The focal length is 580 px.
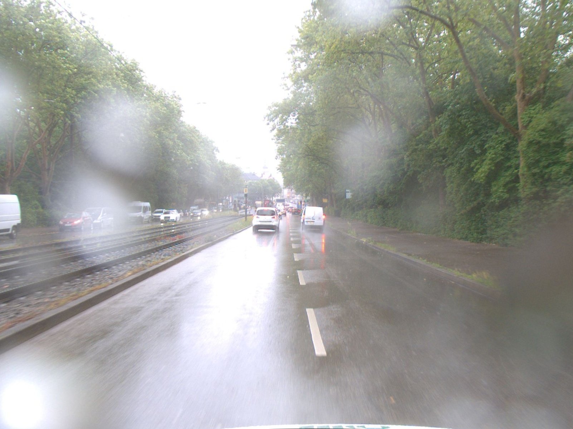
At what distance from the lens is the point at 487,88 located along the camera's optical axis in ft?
65.5

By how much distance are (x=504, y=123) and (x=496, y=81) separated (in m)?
3.32

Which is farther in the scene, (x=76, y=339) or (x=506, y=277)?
(x=506, y=277)

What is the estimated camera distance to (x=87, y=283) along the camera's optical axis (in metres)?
11.7

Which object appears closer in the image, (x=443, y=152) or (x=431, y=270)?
(x=431, y=270)

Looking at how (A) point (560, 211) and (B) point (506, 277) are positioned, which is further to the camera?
(A) point (560, 211)

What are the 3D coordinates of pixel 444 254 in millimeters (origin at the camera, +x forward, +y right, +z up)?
(19102, 5302, -1275)

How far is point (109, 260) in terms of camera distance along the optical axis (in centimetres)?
1779

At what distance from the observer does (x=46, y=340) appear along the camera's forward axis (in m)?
6.91

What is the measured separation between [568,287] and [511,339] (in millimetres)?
4233

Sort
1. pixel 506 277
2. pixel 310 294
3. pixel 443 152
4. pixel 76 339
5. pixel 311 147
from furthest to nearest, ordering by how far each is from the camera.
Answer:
pixel 311 147
pixel 443 152
pixel 506 277
pixel 310 294
pixel 76 339

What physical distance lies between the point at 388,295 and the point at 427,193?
95.0ft

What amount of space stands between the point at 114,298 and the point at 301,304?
323 centimetres

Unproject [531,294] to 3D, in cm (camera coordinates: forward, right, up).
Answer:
(988, 427, -134)

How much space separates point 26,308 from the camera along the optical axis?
8.89m

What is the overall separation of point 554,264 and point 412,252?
6.39 metres

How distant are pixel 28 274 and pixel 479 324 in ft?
33.7

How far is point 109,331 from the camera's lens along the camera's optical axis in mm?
7456

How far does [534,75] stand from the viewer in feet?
73.1

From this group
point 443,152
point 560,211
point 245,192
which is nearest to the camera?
point 560,211

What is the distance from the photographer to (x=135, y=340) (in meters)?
6.89

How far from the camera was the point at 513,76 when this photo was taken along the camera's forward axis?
754 inches

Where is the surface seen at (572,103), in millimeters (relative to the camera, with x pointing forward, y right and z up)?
(17149, 8698, 3210)
